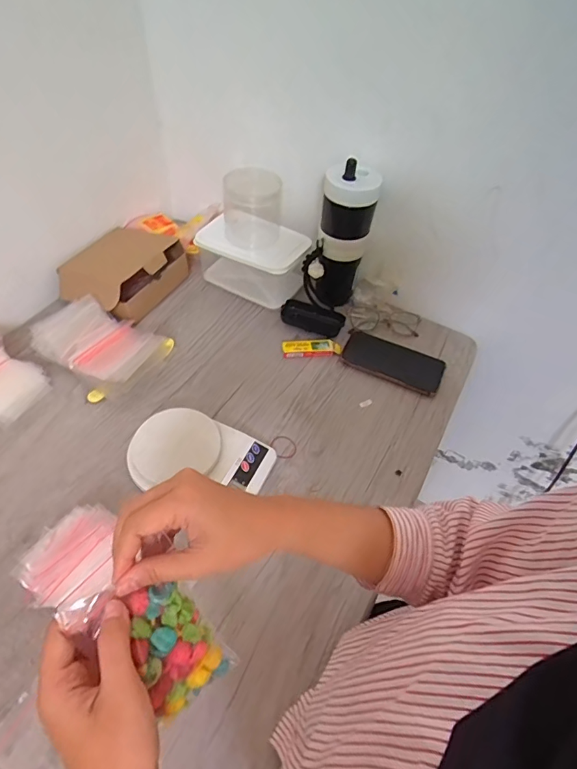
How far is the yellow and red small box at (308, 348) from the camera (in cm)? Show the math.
Edge pixels: (281, 349), (341, 347)
True size ≈ 10.1 cm
Size in the image = √((341 − 281)² + (349 − 347)²) = 60 px
Focal length ≈ 440 px
Depth = focal length × true size ÷ size in the image = 440 × 10.1 ÷ 60 = 74.1 cm
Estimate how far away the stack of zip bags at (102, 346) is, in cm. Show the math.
Edge pixels: (44, 318), (147, 372)
True size ≈ 18.2 cm
Size in the image = √((147 − 44)² + (372 − 318)²) = 116 px
Depth = focal length × true size ÷ size in the image = 440 × 18.2 ÷ 116 = 69.0 cm
